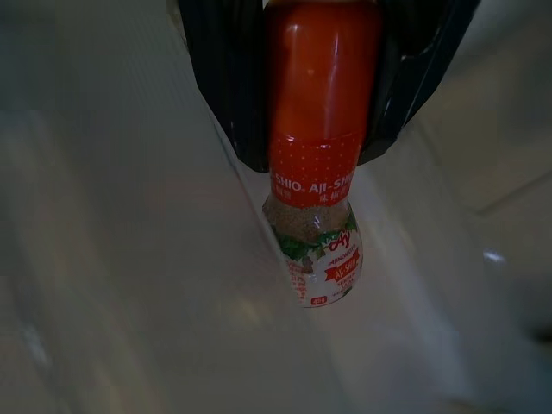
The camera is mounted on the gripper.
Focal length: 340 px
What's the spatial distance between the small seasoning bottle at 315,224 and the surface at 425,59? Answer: 4.7 cm
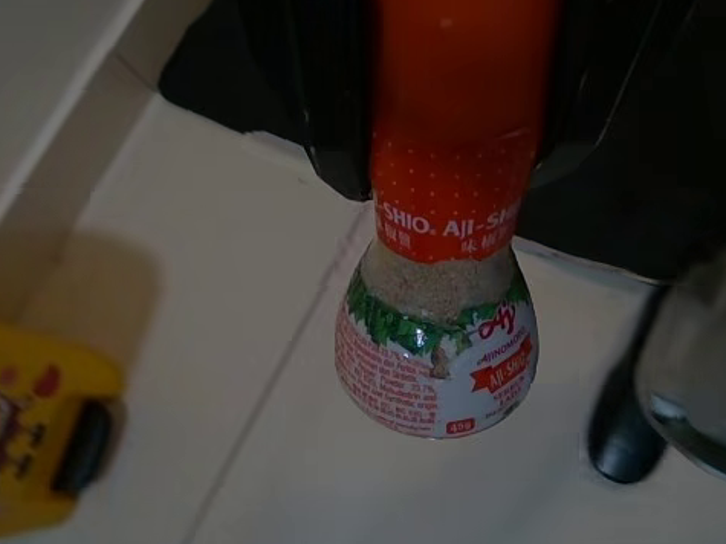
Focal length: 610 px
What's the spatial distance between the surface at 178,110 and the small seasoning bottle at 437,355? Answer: 66.3 cm
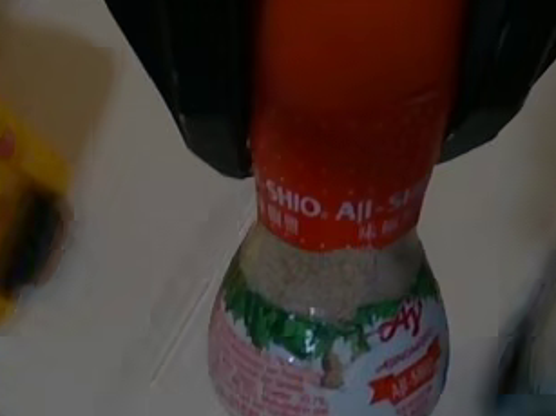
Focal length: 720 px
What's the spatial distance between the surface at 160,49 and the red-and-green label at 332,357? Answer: 5.0 cm
